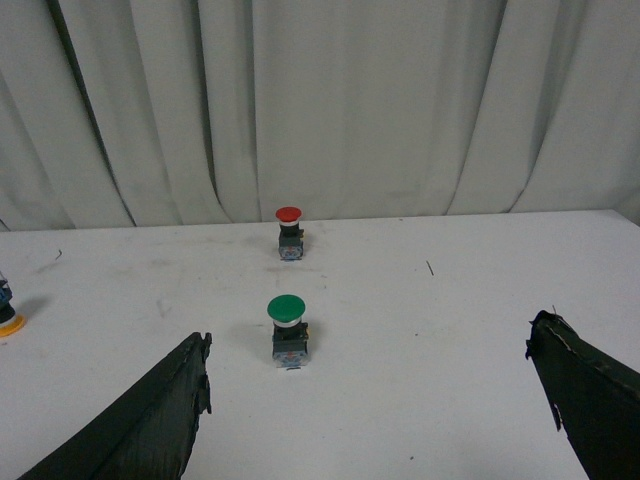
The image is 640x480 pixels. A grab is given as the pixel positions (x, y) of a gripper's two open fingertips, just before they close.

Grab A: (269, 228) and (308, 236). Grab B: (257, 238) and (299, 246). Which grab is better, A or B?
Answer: A

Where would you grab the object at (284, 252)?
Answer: [[270, 231], [308, 230]]

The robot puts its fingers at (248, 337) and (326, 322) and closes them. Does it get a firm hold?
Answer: Yes

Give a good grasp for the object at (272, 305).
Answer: [[260, 330], [315, 327]]

